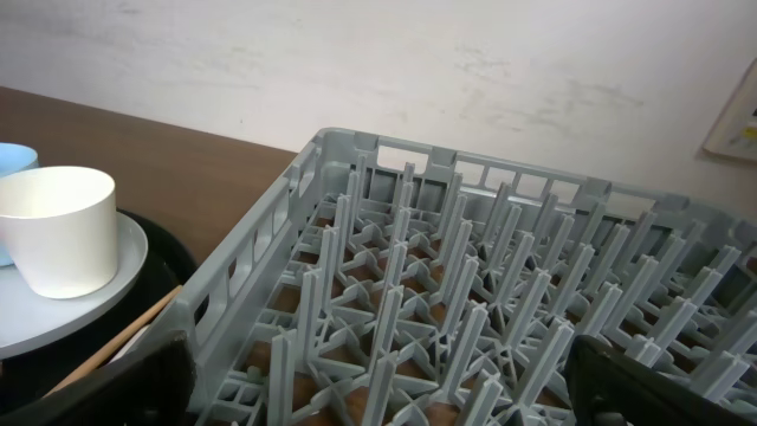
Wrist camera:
(1) sideways move needed to align with the cup near (x=59, y=231)?
Solution: Compared with the fingertips, the cup near (x=59, y=231) sits off to the side by 21.1 cm left.
(2) What is the depth gap between the gripper fingertips and the cup near (x=59, y=231), along the approach direction only?
Solution: For the fingertips to be even with the cup near (x=59, y=231), the arm must advance 15.2 cm.
